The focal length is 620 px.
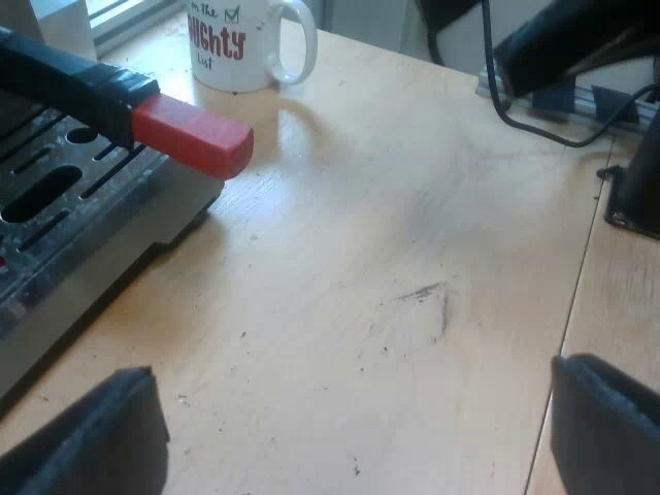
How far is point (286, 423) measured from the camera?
1.098 ft

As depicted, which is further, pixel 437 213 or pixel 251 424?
pixel 437 213

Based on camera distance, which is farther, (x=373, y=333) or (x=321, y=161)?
(x=321, y=161)

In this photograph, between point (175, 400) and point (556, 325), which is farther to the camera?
point (556, 325)

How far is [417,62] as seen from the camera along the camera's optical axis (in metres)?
0.641

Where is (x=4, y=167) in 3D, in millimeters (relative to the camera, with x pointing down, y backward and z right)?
(-56, -370, -196)

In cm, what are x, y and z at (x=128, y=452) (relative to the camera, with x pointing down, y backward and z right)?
(3.1, -10.2, -3.4)

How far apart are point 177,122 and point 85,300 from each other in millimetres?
136

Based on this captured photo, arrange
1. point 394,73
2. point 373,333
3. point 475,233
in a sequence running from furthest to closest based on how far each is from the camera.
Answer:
1. point 394,73
2. point 475,233
3. point 373,333

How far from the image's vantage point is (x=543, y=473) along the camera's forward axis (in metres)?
0.330

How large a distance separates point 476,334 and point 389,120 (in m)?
0.243

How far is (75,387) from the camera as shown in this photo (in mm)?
337

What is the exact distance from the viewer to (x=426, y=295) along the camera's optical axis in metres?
0.411

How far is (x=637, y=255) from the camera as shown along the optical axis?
46.0cm

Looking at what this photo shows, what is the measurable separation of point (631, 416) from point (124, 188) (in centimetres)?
33.2

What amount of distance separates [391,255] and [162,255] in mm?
154

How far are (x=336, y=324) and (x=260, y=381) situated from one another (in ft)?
0.203

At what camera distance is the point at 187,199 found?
404 mm

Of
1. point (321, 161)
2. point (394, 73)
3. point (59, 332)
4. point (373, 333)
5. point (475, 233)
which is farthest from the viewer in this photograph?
point (394, 73)

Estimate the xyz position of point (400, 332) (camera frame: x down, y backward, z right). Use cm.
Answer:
(4.3, -38.6, 3.9)

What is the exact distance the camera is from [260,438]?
1.071 ft

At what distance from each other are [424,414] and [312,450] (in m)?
0.066

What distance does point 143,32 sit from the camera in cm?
62.4
